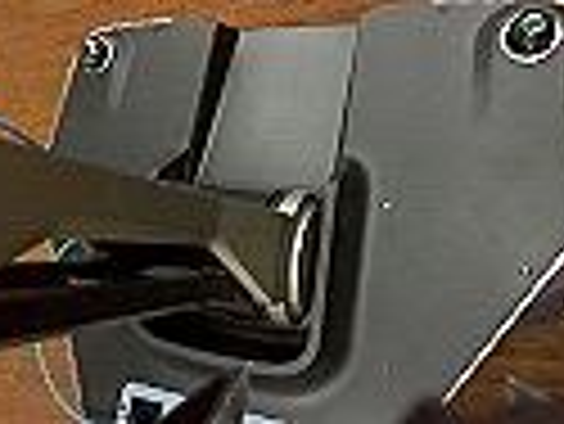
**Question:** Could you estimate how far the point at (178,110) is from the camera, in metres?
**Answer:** From where the picture was taken, the point at (178,110) is about 0.530 metres away.

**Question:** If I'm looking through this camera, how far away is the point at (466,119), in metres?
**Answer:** The point at (466,119) sits 0.398 metres from the camera.

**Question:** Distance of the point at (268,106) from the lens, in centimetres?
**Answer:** The camera sees the point at (268,106) at a depth of 52.1 centimetres.

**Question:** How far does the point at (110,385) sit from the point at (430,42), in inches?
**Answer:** The distance from the point at (430,42) to the point at (110,385) is 20.9 inches.

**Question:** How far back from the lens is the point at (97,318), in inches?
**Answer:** In this image, the depth of the point at (97,318) is roughly 8.1 inches.

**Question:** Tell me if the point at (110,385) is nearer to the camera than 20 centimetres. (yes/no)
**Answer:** no

